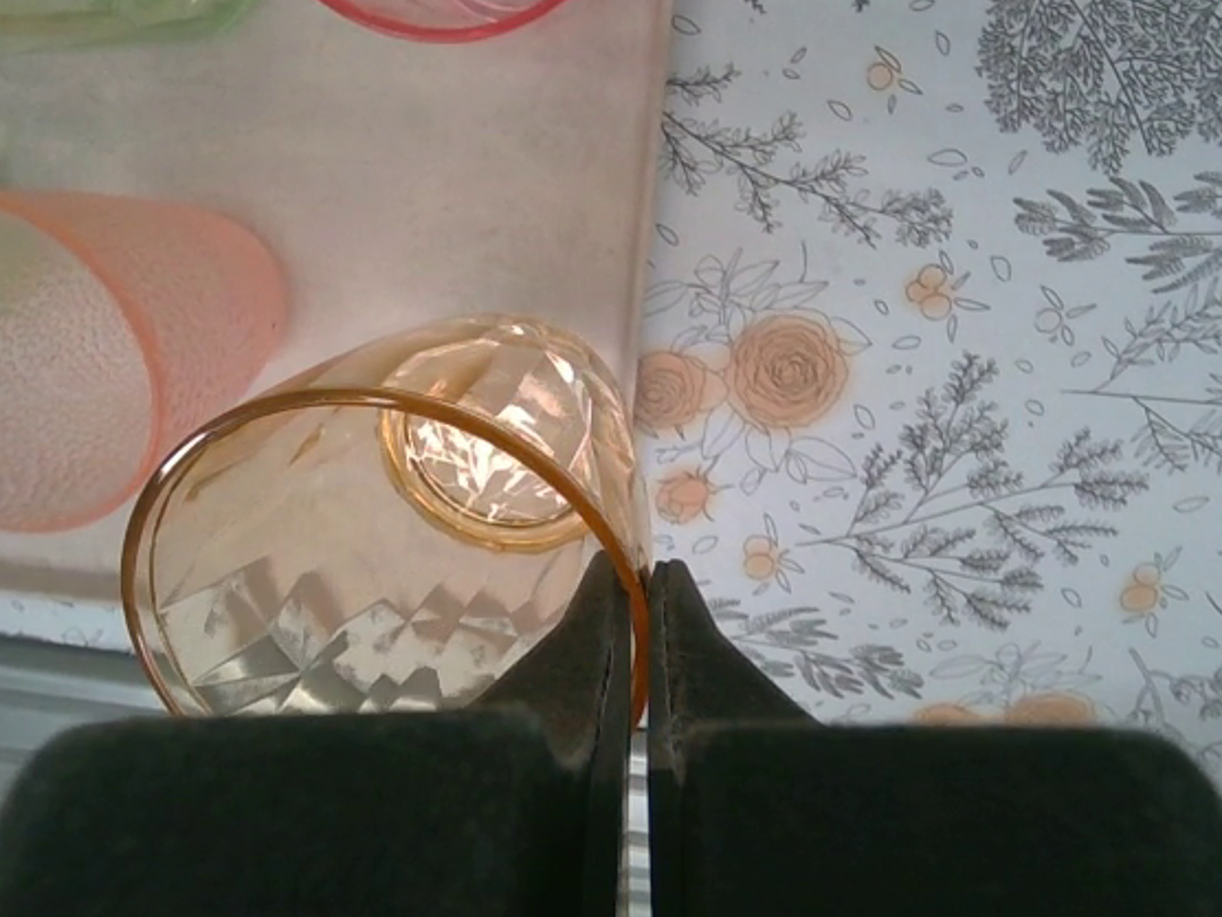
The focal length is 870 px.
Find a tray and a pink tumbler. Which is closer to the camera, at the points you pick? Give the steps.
Tray: pixel (425, 183), depth ≈ 26.3 cm
Pink tumbler: pixel (113, 319), depth ≈ 18.0 cm
Depths: 18.0 < 26.3
Answer: pink tumbler
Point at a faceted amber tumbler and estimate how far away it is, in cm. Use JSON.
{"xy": [372, 535], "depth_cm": 19.2}
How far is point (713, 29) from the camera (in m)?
0.250
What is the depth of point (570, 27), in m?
0.246
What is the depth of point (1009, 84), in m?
0.253
